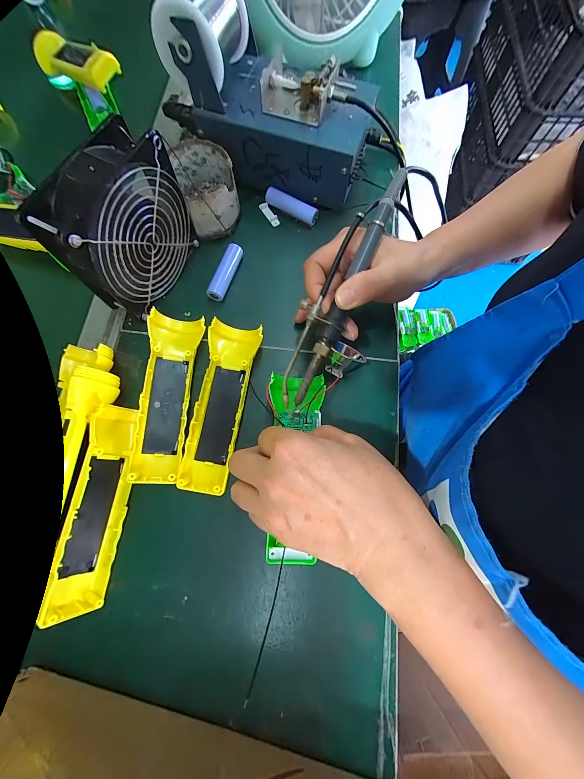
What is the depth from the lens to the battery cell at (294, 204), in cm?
33.3
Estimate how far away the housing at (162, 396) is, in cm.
26.3
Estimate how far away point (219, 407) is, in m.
0.255
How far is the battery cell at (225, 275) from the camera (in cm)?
30.8
